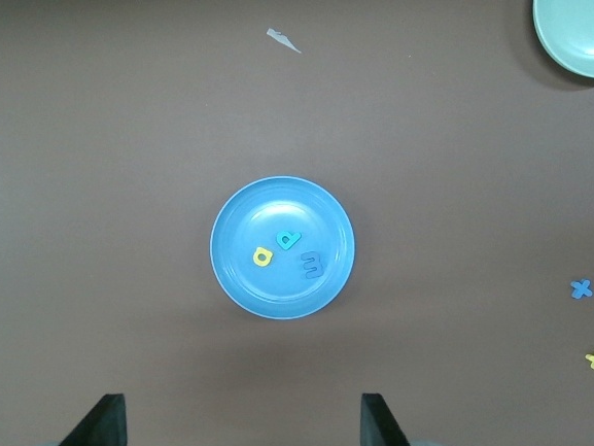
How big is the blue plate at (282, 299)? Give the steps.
Physical size ≈ 19.8 cm
Edge pixels: (210, 247), (354, 247)
Size in the image = 354 − 210 = 144 px
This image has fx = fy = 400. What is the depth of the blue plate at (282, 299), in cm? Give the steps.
Distance = focal length × physical size / size in the image = 400 × 19.8 / 144 = 55.0 cm
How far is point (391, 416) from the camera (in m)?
0.130
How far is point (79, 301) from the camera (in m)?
0.586
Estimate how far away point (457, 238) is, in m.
0.564
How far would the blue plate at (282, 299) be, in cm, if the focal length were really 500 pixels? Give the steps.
Distance = focal length × physical size / size in the image = 500 × 19.8 / 144 = 68.8 cm
